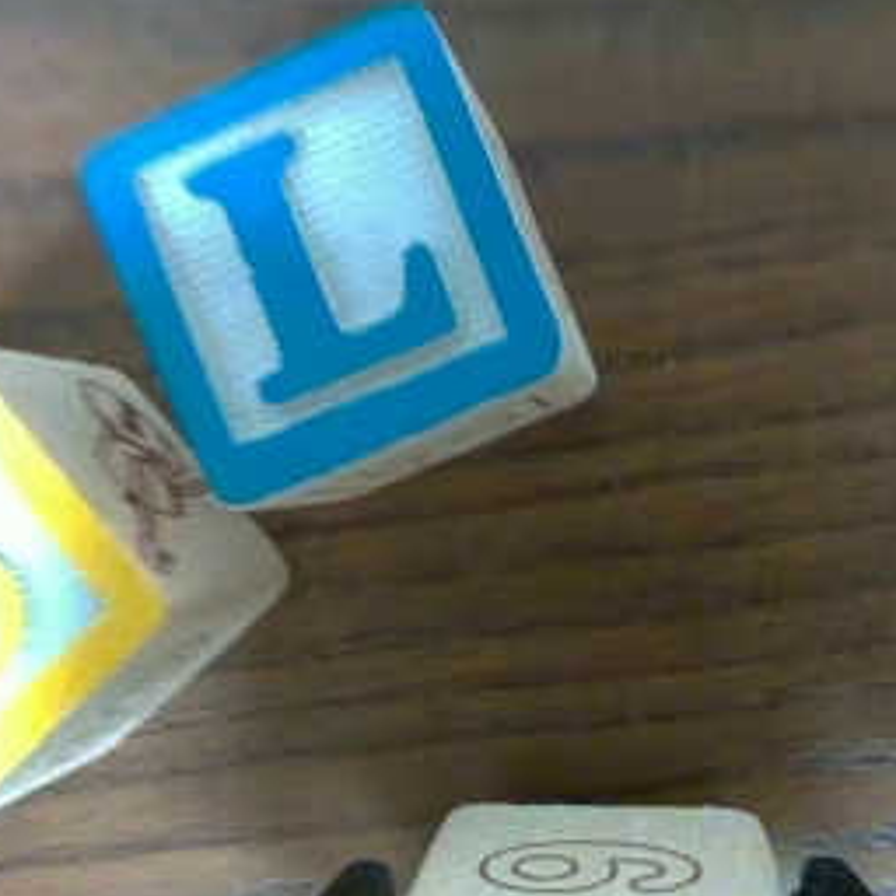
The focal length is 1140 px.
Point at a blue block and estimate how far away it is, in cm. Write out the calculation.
Pixel: (320, 232)
Endpoints: (151, 346), (518, 189)
Size in pixels = sqrt((518 - 151)**2 + (346 - 189)**2) = 399 px
Physical size ~ 3.0 cm
Depth = focal length * physical size / size in pixels = 1140 * 3.0 / 399 = 8.6 cm
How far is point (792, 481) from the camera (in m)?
0.113
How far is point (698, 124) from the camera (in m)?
0.112
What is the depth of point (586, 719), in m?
0.116
